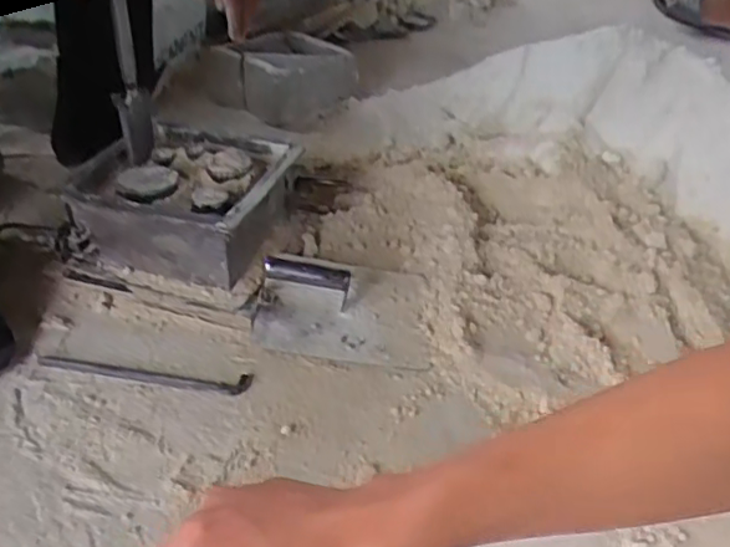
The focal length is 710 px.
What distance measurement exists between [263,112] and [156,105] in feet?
0.615

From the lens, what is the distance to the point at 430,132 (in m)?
1.183

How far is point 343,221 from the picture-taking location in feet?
3.121

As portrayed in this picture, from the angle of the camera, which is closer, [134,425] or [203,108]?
[134,425]

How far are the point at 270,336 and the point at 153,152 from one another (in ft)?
0.959

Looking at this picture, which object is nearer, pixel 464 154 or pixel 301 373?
pixel 301 373

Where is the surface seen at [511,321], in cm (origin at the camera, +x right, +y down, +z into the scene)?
(17.7, 5.8, 86.1)

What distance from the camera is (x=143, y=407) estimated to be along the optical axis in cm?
73.4

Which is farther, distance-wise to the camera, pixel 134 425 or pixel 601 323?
pixel 601 323

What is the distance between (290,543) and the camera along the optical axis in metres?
0.325

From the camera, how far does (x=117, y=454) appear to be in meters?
0.687

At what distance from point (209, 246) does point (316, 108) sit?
474mm

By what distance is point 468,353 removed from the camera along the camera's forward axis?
2.637ft

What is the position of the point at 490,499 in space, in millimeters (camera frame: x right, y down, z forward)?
(58, 103, 327)

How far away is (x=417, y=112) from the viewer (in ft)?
3.876

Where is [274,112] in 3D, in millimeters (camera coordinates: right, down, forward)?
(-151, -267, 1186)

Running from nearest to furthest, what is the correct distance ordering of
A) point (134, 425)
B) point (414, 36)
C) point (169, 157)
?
1. point (134, 425)
2. point (169, 157)
3. point (414, 36)

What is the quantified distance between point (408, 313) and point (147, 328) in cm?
30.5

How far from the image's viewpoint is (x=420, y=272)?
907mm

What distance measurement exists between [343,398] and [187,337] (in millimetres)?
198

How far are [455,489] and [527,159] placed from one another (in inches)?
32.50

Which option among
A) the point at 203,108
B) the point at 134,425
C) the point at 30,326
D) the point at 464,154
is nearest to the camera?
the point at 134,425

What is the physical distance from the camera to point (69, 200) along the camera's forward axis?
80.2 centimetres
